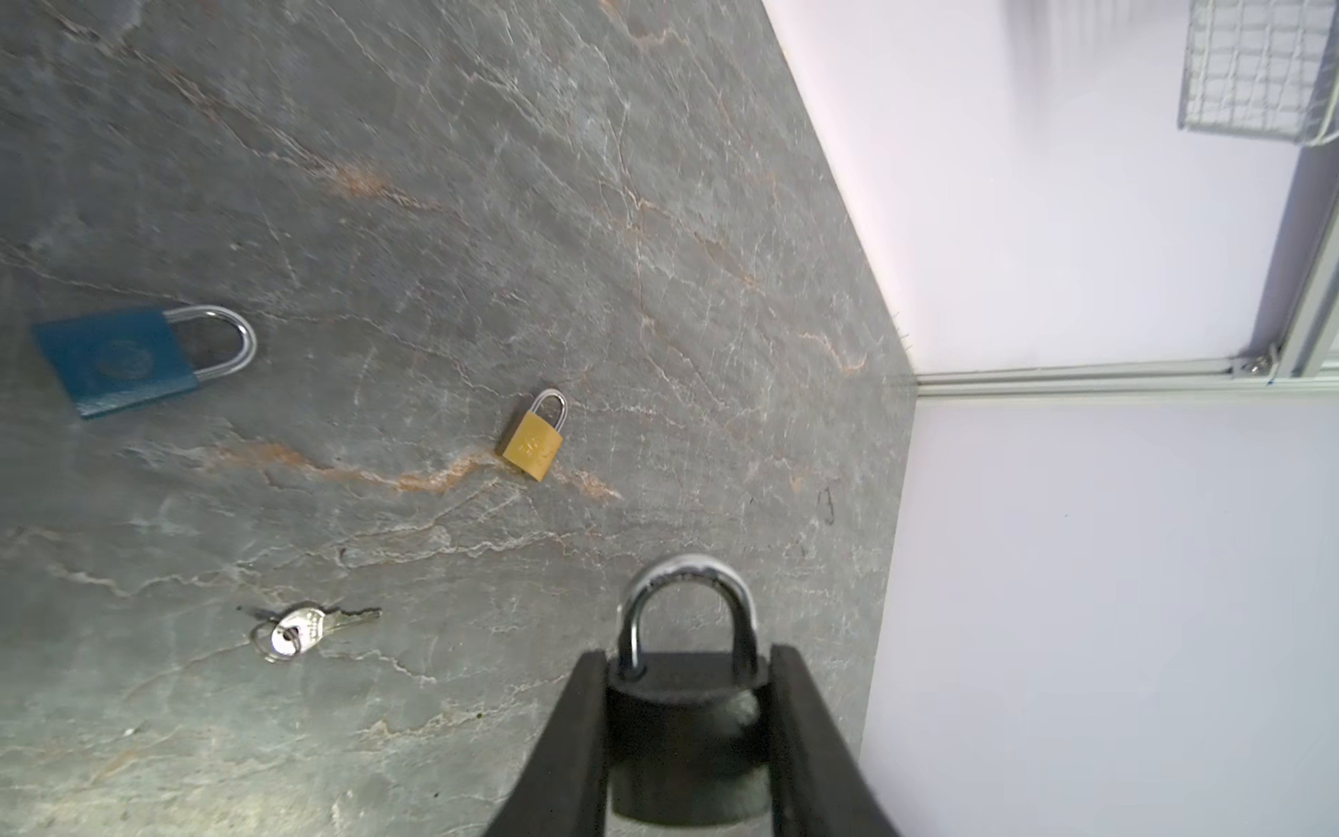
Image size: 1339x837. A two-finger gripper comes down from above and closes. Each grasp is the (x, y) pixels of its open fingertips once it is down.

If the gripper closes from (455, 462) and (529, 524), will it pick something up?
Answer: No

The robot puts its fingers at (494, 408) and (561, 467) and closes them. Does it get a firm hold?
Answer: Yes

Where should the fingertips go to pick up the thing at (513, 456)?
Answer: [[499, 400], [567, 454]]

